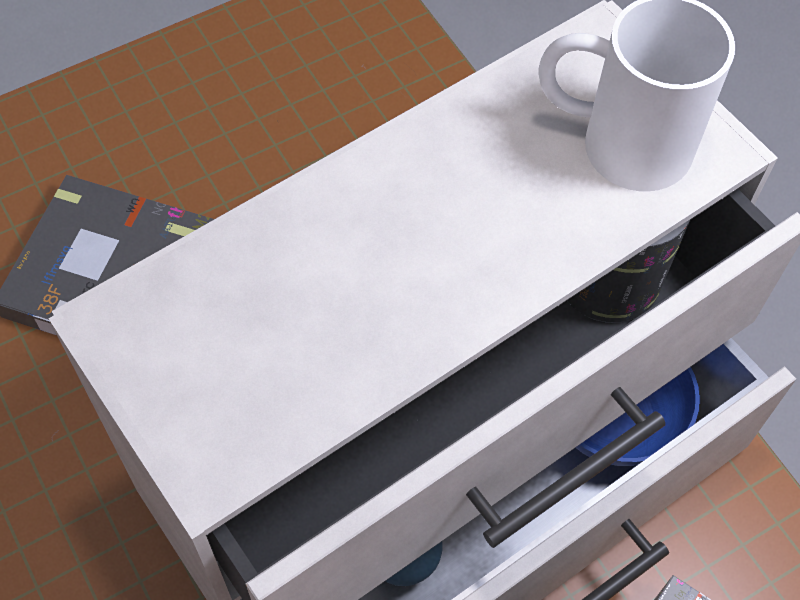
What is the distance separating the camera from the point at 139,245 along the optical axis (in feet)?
3.306

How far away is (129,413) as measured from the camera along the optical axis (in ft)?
2.145

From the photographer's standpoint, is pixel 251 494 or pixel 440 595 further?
pixel 440 595

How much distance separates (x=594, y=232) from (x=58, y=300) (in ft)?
1.573

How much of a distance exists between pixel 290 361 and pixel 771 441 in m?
1.272

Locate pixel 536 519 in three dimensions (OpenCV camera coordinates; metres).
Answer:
(0.104, 0.168, 0.913)

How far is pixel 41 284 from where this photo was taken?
38.90 inches

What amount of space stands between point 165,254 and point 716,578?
0.489 metres

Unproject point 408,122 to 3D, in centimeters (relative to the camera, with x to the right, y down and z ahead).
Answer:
(0.5, -11.2, 75.3)

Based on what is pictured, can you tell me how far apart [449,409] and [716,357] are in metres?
0.224

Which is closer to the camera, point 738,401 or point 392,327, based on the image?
point 392,327

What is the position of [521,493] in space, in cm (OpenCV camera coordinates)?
(9.4, 15.0, 92.3)

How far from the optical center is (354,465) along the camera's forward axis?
785 millimetres

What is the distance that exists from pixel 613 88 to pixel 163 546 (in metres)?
0.489

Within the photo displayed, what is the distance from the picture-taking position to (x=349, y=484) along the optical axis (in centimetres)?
77.9

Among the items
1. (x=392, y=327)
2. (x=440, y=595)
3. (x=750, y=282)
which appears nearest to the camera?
(x=392, y=327)

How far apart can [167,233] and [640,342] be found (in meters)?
0.472

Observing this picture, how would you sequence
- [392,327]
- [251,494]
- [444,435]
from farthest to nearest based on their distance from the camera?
[444,435]
[392,327]
[251,494]

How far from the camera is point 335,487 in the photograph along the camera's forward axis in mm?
777

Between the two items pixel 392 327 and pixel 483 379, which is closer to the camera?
pixel 392 327

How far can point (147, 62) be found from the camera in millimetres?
1136

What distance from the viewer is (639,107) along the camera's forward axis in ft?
2.185

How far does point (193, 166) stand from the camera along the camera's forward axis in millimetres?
1079
